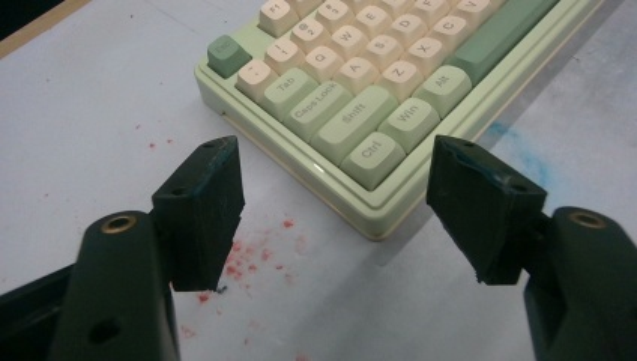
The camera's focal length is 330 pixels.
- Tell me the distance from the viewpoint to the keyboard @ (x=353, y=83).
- 15.3cm
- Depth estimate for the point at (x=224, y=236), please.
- 9.2cm
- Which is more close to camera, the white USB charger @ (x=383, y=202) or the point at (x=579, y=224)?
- No white USB charger in view
